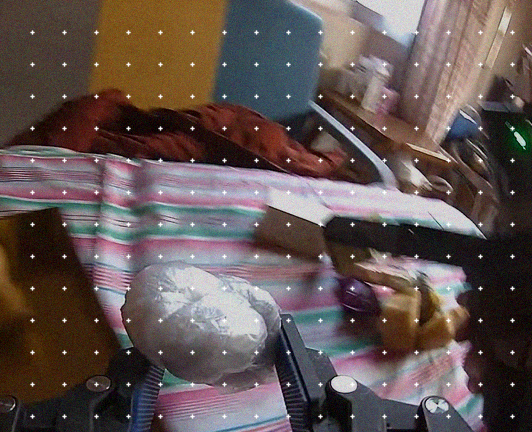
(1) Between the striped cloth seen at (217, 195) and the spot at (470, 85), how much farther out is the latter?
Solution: 124.1 cm
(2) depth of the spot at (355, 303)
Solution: 35.2 cm
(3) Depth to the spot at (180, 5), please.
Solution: 81.5 cm
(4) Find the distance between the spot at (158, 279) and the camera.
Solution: 9.9 cm
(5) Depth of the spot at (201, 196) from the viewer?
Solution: 45.3 cm
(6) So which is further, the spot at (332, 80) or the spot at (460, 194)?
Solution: The spot at (460, 194)
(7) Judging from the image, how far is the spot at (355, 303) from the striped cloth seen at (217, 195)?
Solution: 24.5 cm
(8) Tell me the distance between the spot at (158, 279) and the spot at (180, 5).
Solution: 100.0 cm
